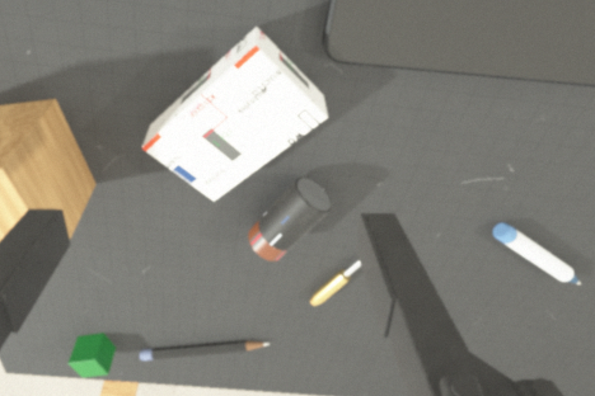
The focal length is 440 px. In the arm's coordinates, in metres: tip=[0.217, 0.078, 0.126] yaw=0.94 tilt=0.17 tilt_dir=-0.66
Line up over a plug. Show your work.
Plug: at (333, 284)
Going straight down, the gripper lands at: (228, 102)
Gap right in the picture ≈ 0.069 m
Gap up in the picture ≈ -0.154 m
Picture right, in the arm's axes = (cos(yaw), sin(yaw)) = (cos(0.94), sin(0.94)) = (0.590, 0.808)
Picture up, in the arm's axes = (-sin(yaw), cos(yaw)) = (-0.808, 0.590)
Move = gap right × picture right + gap up × picture up = 0.069 × (0.590, 0.808) + (-0.154) × (-0.808, 0.590) = (0.165, -0.035) m
Goal = tip + move = (0.217, 0.078) + (0.165, -0.035) = (0.382, 0.043) m
Distance to move = √(0.165² + (-0.035)²) = 0.169 m
Already lined up (within 0.02 m)? 0.169 ≥ 0.02, so no
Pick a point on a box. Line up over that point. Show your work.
Box: at (235, 117)
Going straight down, the gripper lands at: (228, 102)
Gap right in the picture ≈ 0.003 m
Gap up in the picture ≈ -0.008 m
Picture right, in the arm's axes = (cos(yaw), sin(yaw)) = (cos(0.94), sin(0.94)) = (0.590, 0.808)
Picture up, in the arm's axes = (-sin(yaw), cos(yaw)) = (-0.808, 0.590)
Move = gap right × picture right + gap up × picture up = 0.003 × (0.590, 0.808) + (-0.008) × (-0.808, 0.590) = (0.008, -0.002) m
Goal = tip + move = (0.217, 0.078) + (0.008, -0.002) = (0.225, 0.076) m
Distance to move = √(0.008² + (-0.002)²) = 0.008 m
Already lined up (within 0.02 m)? 0.008 < 0.02, so yes
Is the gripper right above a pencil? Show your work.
Pencil: at (200, 349)
Going straight down, the gripper lands at: (228, 102)
Gap right in the picture ≈ -0.031 m
Gap up in the picture ≈ -0.246 m
Picture right, in the arm's axes = (cos(yaw), sin(yaw)) = (cos(0.94), sin(0.94)) = (0.590, 0.808)
Picture up, in the arm's axes = (-sin(yaw), cos(yaw)) = (-0.808, 0.590)
Move = gap right × picture right + gap up × picture up = -0.031 × (0.590, 0.808) + (-0.246) × (-0.808, 0.590) = (0.180, -0.170) m
Goal = tip + move = (0.217, 0.078) + (0.180, -0.170) = (0.397, -0.092) m
Distance to move = √(0.180² + (-0.170)²) = 0.248 m
Lined up (within 0.02 m)? 0.248 ≥ 0.02, so no
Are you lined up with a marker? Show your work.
Marker: at (534, 253)
Going straight down, the gripper lands at: (228, 102)
Gap right in the picture ≈ 0.192 m
Gap up in the picture ≈ -0.114 m
Picture right, in the arm's axes = (cos(yaw), sin(yaw)) = (cos(0.94), sin(0.94)) = (0.590, 0.808)
Picture up, in the arm's axes = (-sin(yaw), cos(yaw)) = (-0.808, 0.590)
Move = gap right × picture right + gap up × picture up = 0.192 × (0.590, 0.808) + (-0.114) × (-0.808, 0.590) = (0.205, 0.088) m
Goal = tip + move = (0.217, 0.078) + (0.205, 0.088) = (0.422, 0.166) m
Distance to move = √(0.205² + 0.088²) = 0.223 m
Lined up (within 0.02 m)? 0.223 ≥ 0.02, so no
